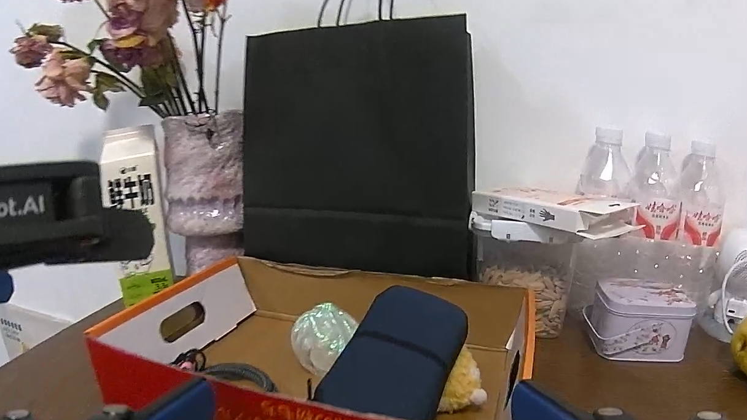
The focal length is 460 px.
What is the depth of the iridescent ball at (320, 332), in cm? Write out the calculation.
True size ≈ 6.2 cm
Endpoints: (298, 363), (339, 307)
Apparent size = √((339 − 298)² + (363 − 307)²) = 69 px
Distance from the camera = focal length × true size ÷ apparent size = 460 × 6.2 ÷ 69 = 41.3 cm
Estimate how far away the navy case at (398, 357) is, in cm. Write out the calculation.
True size ≈ 6.8 cm
Endpoints: (351, 339), (448, 376)
Apparent size = √((448 − 351)² + (376 − 339)²) = 104 px
Distance from the camera = focal length × true size ÷ apparent size = 460 × 6.8 ÷ 104 = 30.1 cm
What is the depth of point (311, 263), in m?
0.503
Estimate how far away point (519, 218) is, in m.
0.421
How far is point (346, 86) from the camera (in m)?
0.434
